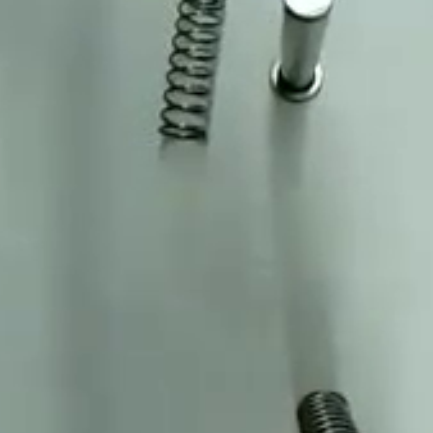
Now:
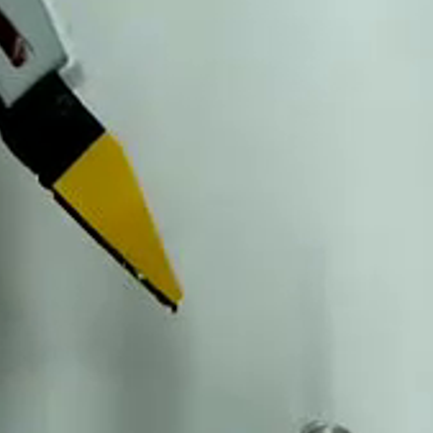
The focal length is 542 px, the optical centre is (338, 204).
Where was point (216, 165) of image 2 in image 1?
out of view
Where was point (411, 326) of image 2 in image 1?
out of view
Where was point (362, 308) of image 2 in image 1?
out of view
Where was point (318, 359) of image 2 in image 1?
out of view
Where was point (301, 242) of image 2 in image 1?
out of view
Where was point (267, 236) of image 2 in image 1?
out of view
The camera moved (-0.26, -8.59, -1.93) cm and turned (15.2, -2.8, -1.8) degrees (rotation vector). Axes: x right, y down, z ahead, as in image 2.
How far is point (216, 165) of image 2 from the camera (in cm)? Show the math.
In image 1: out of view, so can't triangulate
Depth by eye ≈ 23.6 cm
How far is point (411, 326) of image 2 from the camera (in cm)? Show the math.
In image 1: out of view, so can't triangulate
Depth by eye ≈ 21.6 cm
